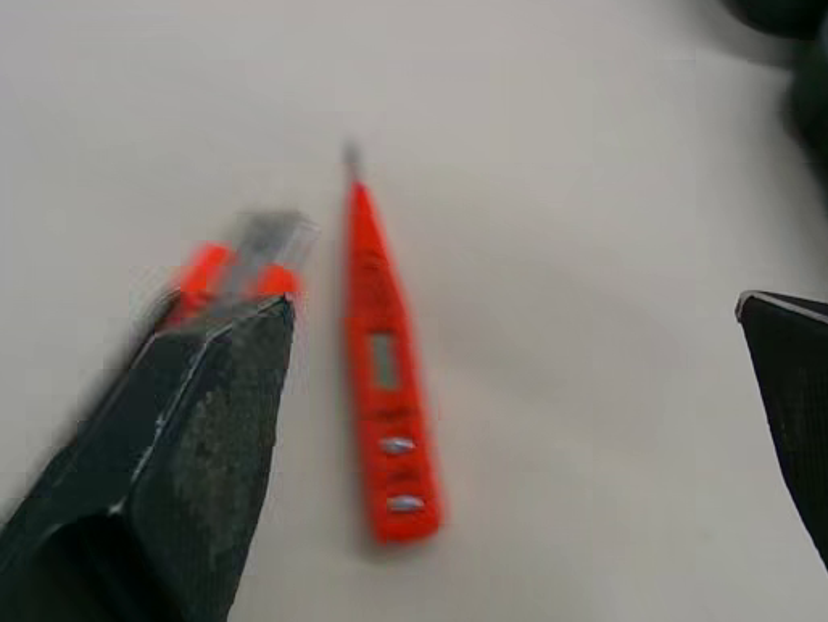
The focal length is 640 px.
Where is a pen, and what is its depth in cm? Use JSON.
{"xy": [384, 393], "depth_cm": 19.0}
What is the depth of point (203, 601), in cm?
6.6
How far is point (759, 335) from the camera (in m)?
0.10
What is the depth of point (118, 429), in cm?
5.9
